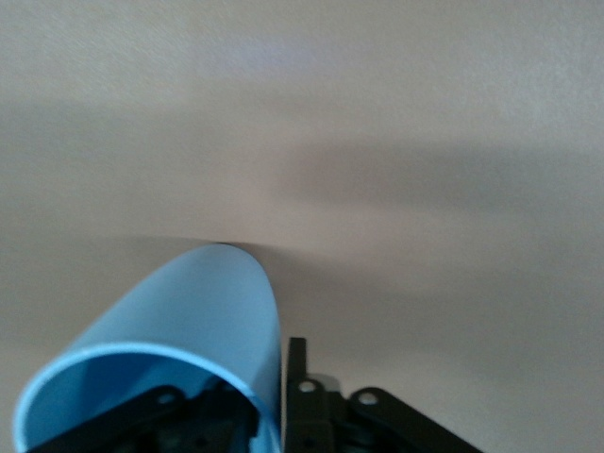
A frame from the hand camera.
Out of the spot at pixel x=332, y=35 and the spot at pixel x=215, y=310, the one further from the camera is the spot at pixel x=332, y=35.
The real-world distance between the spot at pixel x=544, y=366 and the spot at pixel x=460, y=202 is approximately 12.3 centimetres.
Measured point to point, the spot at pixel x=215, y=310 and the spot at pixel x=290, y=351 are 3.6 centimetres apart.
